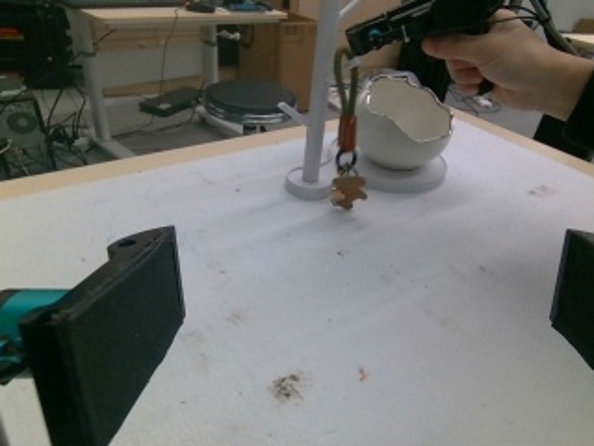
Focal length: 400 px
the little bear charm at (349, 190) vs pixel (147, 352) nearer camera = pixel (147, 352)
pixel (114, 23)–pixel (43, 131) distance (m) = 0.559
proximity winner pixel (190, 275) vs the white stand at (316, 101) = pixel (190, 275)
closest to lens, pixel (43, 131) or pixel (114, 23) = pixel (114, 23)
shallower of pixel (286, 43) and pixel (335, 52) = pixel (335, 52)
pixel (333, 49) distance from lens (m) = 0.410
